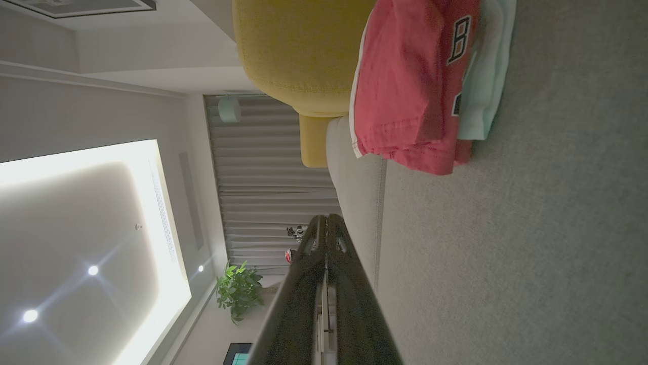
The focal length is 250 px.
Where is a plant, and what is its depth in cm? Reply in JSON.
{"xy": [239, 285], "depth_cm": 361.1}
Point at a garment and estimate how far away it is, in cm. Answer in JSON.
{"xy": [489, 53], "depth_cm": 14.8}
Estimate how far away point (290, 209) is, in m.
4.106
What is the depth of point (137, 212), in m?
2.523
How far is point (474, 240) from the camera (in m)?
0.173
